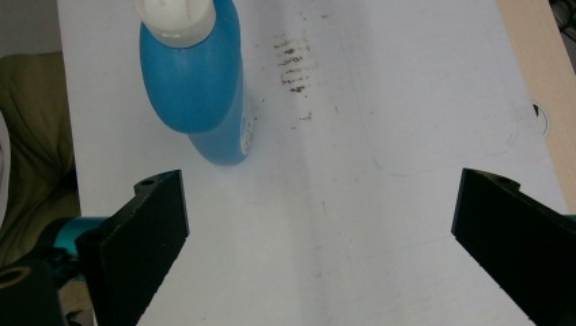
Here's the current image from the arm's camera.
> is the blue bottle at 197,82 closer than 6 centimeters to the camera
no
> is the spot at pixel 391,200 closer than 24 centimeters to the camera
no
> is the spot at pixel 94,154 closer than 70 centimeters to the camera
yes
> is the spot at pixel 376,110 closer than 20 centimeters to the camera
no
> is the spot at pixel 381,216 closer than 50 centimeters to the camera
yes
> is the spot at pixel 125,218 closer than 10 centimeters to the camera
yes
